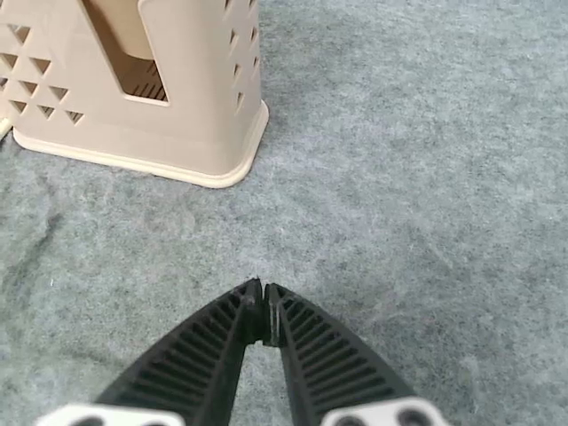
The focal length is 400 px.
The z-distance from the camera to the spot at pixel <348, 385> is 0.085 meters.
From the spot at pixel <319, 250> to the spot at pixel <134, 307> it is 0.088 meters.
Of the pair the spot at pixel <529, 192> and the spot at pixel <379, 319>, the one farther out is the spot at pixel <529, 192>.
